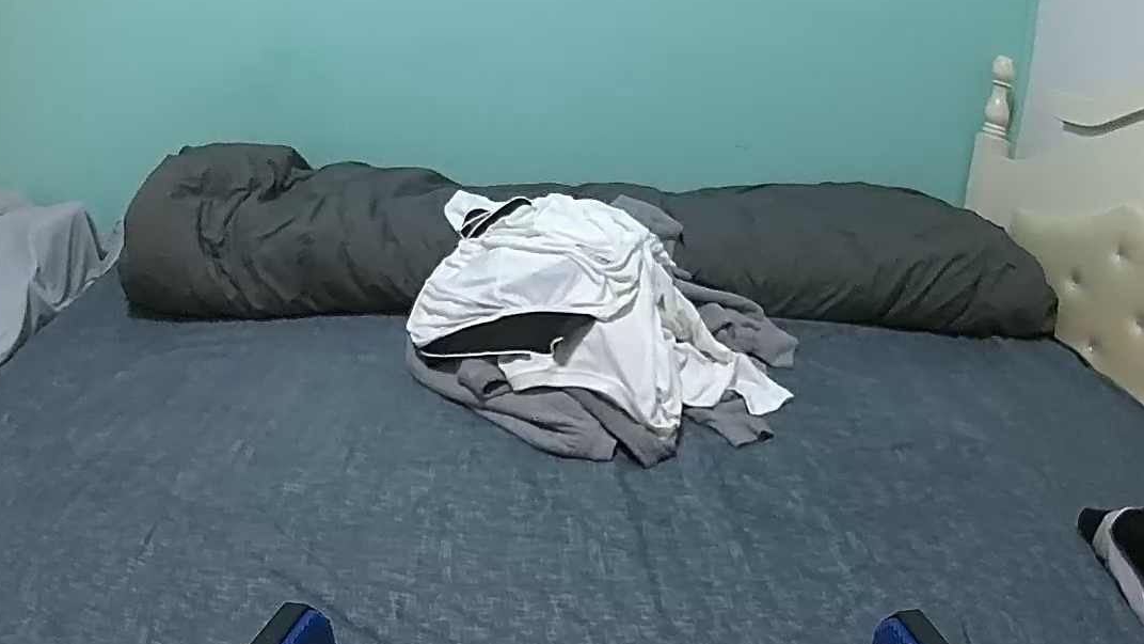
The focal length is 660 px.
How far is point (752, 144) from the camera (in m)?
1.123
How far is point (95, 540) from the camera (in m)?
0.475
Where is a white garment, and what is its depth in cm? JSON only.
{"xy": [559, 252], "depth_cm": 71.8}
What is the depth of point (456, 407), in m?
0.734
